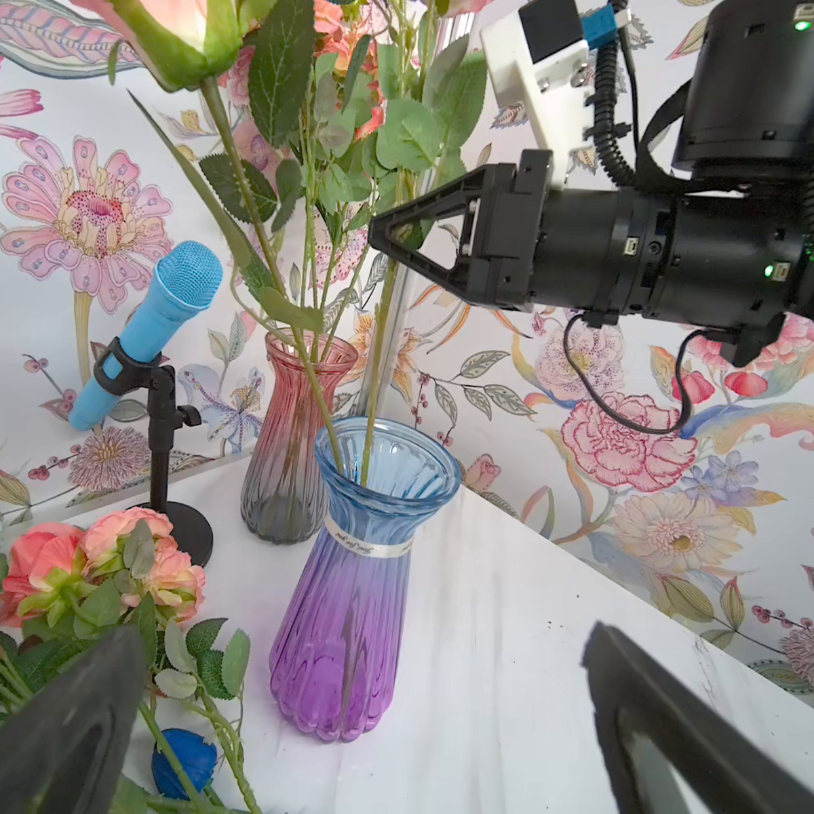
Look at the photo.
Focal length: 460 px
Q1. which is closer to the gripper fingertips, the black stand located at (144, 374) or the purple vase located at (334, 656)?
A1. the purple vase

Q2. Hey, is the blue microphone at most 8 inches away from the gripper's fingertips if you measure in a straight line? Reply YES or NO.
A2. NO

